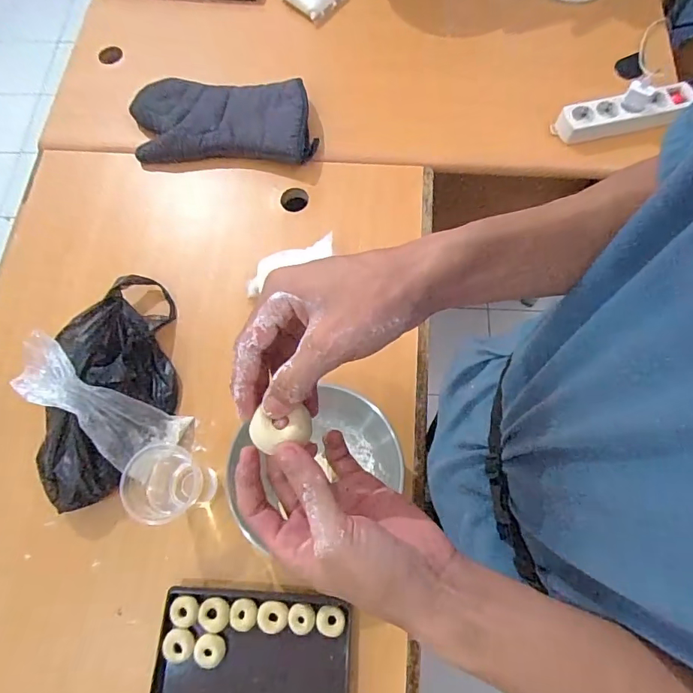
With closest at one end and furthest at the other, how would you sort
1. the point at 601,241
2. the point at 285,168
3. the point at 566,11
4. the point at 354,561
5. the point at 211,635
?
the point at 354,561 < the point at 601,241 < the point at 211,635 < the point at 285,168 < the point at 566,11

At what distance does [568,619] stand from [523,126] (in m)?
0.880

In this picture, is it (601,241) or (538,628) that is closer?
(538,628)

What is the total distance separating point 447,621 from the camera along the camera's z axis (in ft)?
0.829

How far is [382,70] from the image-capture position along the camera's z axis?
0.885 m

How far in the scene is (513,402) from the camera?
368 mm

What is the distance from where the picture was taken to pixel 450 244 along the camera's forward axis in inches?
10.27

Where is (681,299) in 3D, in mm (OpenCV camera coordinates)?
(158, -22, 215)

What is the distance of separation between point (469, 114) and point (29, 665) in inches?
44.71

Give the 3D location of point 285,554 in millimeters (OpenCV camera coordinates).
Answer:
(-38, 128, 277)

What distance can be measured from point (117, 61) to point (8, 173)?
110.7cm

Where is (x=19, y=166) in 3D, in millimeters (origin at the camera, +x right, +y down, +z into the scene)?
(-1249, -690, 1690)

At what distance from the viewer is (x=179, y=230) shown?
2.683 feet

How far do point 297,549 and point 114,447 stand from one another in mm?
419

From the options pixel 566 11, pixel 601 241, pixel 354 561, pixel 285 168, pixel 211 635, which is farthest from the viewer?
pixel 566 11

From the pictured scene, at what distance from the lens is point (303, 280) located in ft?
0.840

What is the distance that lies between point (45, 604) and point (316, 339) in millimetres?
646

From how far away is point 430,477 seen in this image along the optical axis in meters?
0.538

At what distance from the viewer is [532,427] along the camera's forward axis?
1.086 ft

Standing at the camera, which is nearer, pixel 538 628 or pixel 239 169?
pixel 538 628

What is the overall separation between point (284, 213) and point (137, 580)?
2.026 ft

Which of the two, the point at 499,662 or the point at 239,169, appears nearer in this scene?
the point at 499,662

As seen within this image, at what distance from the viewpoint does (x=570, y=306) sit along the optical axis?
0.998ft
